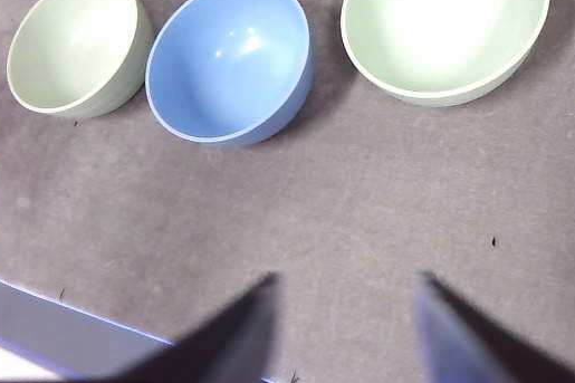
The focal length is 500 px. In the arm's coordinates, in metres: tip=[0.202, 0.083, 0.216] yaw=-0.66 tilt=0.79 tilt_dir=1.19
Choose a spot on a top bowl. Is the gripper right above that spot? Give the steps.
Top bowl: at (444, 9)
Where the gripper would land: (437, 347)
Error right in the picture ~ 0.022 m
Error up in the picture ~ 0.252 m
Picture right, in the arm's axes = (cos(yaw), sin(yaw)) = (cos(-0.66), sin(-0.66)) = (0.790, -0.613)
Picture up, in the arm's axes = (-sin(yaw), cos(yaw)) = (0.613, 0.790)
Move = error right * picture right + error up * picture up = 0.022 * (0.790, -0.613) + 0.252 * (0.613, 0.790) = (0.172, 0.186) m
Goal = tip + move = (0.202, 0.083) + (0.172, 0.186) = (0.374, 0.269) m
Length of the move = sqrt(0.172**2 + 0.186**2) = 0.253 m
Lined up (within 0.02 m)? 0.253 >= 0.02, so no
